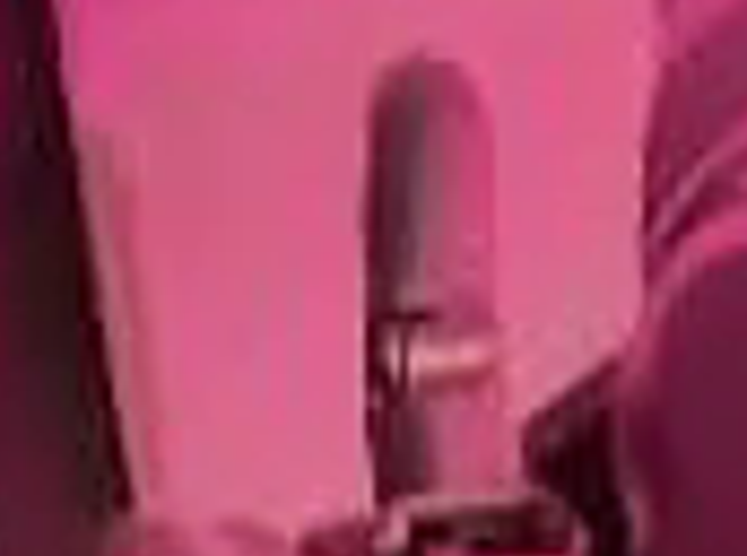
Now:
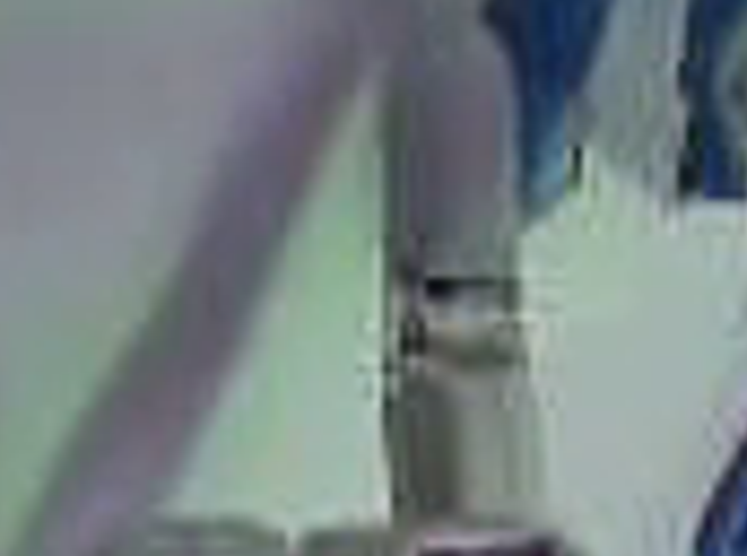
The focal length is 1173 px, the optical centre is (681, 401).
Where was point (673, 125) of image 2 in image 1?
out of view
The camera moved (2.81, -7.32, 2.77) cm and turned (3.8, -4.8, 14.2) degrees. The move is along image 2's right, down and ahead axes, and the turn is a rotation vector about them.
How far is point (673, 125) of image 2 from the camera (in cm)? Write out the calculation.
Same point in image 1: out of view, so can't triangulate
Estimated depth ≈ 16.8 cm
